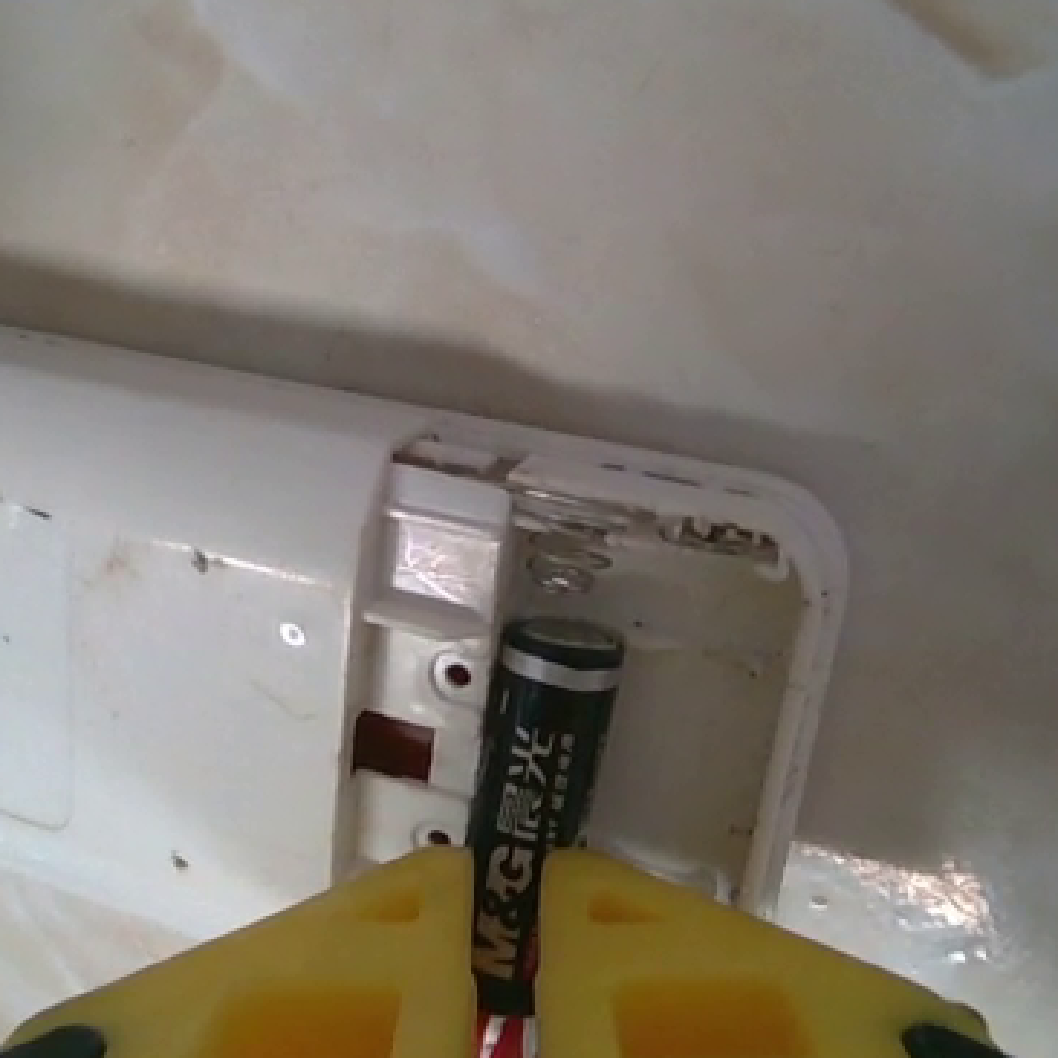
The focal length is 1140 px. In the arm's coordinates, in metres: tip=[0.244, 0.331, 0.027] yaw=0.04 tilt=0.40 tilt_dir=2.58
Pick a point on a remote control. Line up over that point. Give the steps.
Remote control: at (33, 611)
Spot straight below the gripper: (558, 809)
Offset right in the picture: about -0.042 m
Offset up in the picture: about 0.022 m
Picture right, in the arm's axes = (cos(yaw), sin(yaw)) = (cos(0.04), sin(0.04)) = (0.999, 0.040)
Picture up, in the arm's axes = (-sin(yaw), cos(yaw)) = (-0.040, 0.999)
Move = offset right * picture right + offset up * picture up = -0.042 * (0.999, 0.040) + 0.022 * (-0.040, 0.999) = (-0.043, 0.020) m
Goal = tip + move = (0.244, 0.331) + (-0.043, 0.020) = (0.201, 0.351) m
Length of the move = sqrt((-0.043)^2 + 0.020^2) = 0.047 m
Lined up before the move (within 0.02 m)? 0.047 >= 0.02, so no
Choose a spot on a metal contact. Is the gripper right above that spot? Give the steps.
Metal contact: at (573, 547)
Spot straight below the gripper: (558, 809)
Offset right in the picture: about 0.004 m
Offset up in the picture: about 0.029 m
Picture right, in the arm's axes = (cos(yaw), sin(yaw)) = (cos(0.04), sin(0.04)) = (0.999, 0.040)
Picture up, in the arm's axes = (-sin(yaw), cos(yaw)) = (-0.040, 0.999)
Move = offset right * picture right + offset up * picture up = 0.004 * (0.999, 0.040) + 0.029 * (-0.040, 0.999) = (0.003, 0.029) m
Goal = tip + move = (0.244, 0.331) + (0.003, 0.029) = (0.247, 0.360) m
Length of the move = sqrt(0.003^2 + 0.029^2) = 0.029 m
Lined up (within 0.02 m)? 0.029 >= 0.02, so no
